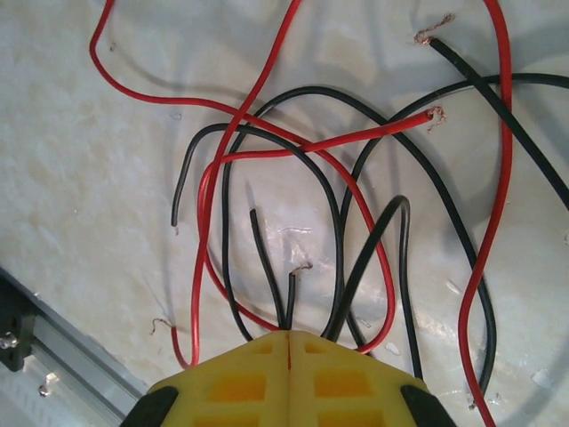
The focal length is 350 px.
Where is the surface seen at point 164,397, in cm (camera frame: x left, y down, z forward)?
(2.1, 3.1, 6.1)

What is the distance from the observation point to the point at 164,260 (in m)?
0.20

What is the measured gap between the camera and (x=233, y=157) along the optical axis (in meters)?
0.17

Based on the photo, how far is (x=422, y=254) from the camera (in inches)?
5.58

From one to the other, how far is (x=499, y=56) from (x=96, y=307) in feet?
0.87

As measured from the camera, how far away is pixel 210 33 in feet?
0.54

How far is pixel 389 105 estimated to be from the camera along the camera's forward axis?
13.6cm

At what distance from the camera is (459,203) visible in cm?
13.3

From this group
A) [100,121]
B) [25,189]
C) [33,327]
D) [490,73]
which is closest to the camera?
[490,73]

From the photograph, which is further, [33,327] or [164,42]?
[33,327]

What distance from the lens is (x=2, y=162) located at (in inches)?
10.06

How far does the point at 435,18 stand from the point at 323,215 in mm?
86

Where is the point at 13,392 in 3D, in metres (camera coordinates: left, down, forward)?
(0.247, 0.160, 0.316)

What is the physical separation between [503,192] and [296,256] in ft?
0.29

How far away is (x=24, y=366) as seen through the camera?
11.70 inches

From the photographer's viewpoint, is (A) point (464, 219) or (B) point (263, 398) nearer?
(B) point (263, 398)

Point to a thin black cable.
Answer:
(267, 267)

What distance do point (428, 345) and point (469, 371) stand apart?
0.057 feet
